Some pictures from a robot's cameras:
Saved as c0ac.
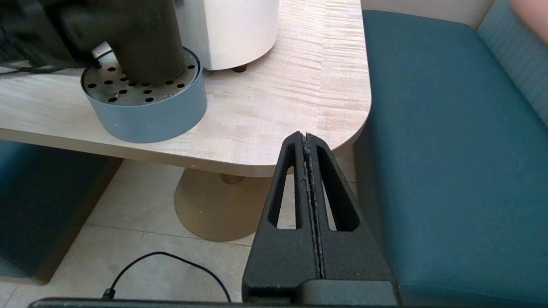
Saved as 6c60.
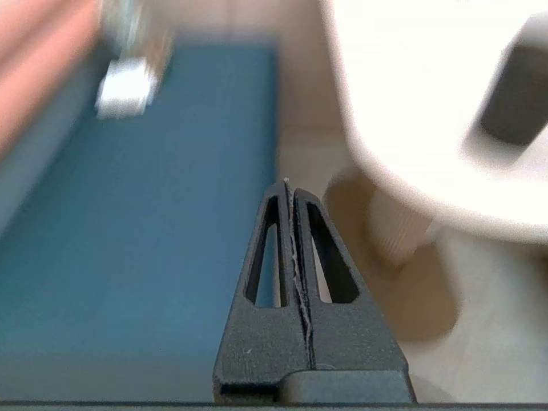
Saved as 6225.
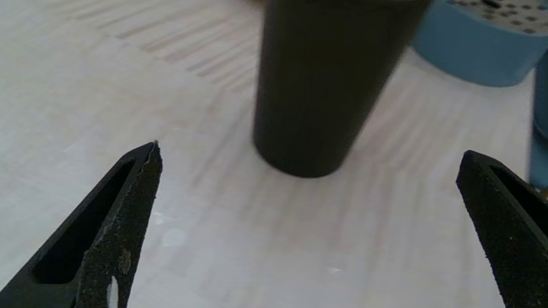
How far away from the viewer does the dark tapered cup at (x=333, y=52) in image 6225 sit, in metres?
approx. 0.196 metres
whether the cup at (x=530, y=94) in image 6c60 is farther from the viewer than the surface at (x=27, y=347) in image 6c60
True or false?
false
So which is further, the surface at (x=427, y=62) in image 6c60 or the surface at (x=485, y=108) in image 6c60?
the surface at (x=427, y=62) in image 6c60
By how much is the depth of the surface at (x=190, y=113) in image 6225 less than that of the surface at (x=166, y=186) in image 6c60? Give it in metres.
0.493 metres
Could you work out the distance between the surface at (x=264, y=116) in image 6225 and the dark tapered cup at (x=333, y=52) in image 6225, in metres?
approx. 0.060 metres
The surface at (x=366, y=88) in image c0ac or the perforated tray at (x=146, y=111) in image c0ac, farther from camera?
the surface at (x=366, y=88) in image c0ac
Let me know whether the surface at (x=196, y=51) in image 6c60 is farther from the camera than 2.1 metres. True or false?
false
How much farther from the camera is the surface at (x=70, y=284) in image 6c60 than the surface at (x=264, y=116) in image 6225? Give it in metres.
0.354 metres
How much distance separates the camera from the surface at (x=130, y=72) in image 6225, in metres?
approx. 0.291 metres
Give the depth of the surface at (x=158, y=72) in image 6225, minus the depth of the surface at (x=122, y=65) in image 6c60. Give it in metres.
-0.765 metres
